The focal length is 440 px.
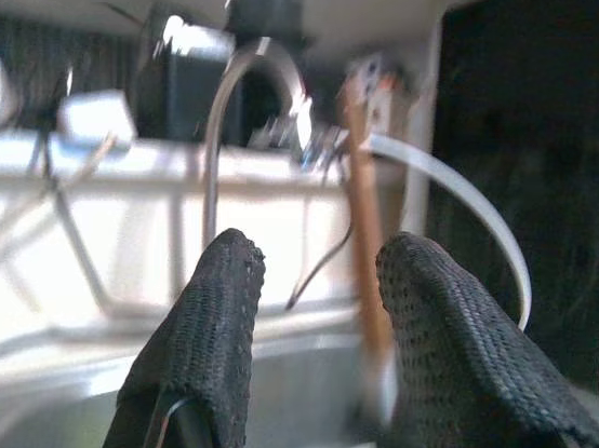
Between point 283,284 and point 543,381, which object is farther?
point 283,284

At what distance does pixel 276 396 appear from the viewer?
55.1 centimetres

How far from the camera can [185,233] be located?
1.843 feet

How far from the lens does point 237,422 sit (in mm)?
64

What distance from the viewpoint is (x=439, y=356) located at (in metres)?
0.069

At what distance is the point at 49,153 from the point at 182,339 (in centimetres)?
44.4

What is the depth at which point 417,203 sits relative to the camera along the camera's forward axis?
64.3cm

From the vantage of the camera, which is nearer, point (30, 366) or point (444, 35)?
point (30, 366)

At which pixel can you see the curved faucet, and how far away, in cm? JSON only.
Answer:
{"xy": [213, 130], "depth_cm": 49.0}

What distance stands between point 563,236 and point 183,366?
0.506 meters

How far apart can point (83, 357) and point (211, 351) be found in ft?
1.549

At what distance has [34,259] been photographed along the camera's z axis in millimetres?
466

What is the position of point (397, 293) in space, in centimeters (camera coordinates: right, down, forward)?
(2.0, 1.4, 8.8)

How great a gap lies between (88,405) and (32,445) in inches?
2.23

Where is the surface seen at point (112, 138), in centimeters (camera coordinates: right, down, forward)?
(-19.2, -8.7, 44.3)

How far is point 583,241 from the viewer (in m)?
0.457

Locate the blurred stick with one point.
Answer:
(368, 248)

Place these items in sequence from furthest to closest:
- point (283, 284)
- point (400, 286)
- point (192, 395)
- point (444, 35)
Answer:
point (283, 284)
point (444, 35)
point (400, 286)
point (192, 395)

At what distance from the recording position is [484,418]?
58 mm
